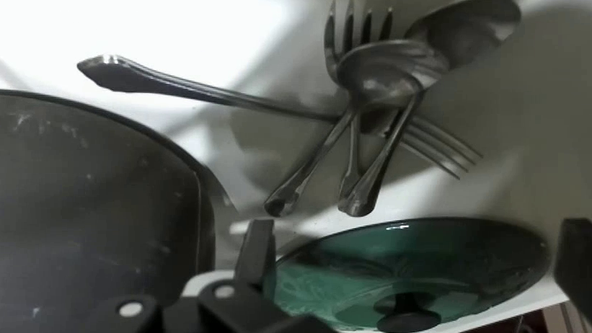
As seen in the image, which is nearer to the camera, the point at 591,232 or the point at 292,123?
the point at 591,232

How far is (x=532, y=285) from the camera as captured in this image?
446mm

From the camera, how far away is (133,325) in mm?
102

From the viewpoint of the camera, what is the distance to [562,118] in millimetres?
255

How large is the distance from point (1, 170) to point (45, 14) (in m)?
0.058

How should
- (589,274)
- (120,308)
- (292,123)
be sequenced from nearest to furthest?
(120,308) → (589,274) → (292,123)

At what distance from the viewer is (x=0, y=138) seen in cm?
20.3

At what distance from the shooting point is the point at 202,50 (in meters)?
0.210

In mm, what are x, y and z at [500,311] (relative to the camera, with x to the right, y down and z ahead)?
(210, 149, 533)

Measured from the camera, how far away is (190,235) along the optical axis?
0.797ft

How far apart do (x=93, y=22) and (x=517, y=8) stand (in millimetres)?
150

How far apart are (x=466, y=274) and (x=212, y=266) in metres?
0.207

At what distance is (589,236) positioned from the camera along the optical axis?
140 mm

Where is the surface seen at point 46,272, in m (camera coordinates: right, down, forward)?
(-0.085, 0.036, 0.185)

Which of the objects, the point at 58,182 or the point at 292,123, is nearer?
the point at 58,182

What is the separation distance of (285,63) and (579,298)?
0.135 m

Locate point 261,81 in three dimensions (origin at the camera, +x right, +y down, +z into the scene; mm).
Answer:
(-15, -36, 225)

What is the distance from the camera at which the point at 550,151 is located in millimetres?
280

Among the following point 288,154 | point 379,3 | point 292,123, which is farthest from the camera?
point 288,154

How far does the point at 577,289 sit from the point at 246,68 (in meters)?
0.144

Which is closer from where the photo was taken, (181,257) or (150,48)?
(150,48)

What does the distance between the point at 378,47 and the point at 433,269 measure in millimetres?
233

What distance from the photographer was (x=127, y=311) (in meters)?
0.106
